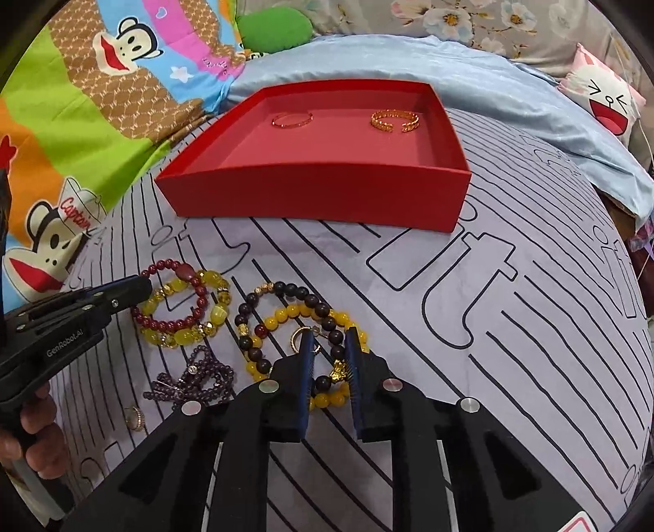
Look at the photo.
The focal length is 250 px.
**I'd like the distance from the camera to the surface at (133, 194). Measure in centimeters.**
It's about 26.8 cm away.

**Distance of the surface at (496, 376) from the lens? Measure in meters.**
The surface at (496, 376) sits about 0.106 m away.

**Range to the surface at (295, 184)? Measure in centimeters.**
The surface at (295, 184) sits about 15.2 cm away.

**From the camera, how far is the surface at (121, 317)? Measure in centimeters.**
Somewhere near 15.8 cm.

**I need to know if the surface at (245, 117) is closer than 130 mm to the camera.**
no

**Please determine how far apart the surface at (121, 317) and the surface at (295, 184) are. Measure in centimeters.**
Straight line: 17.9 cm.

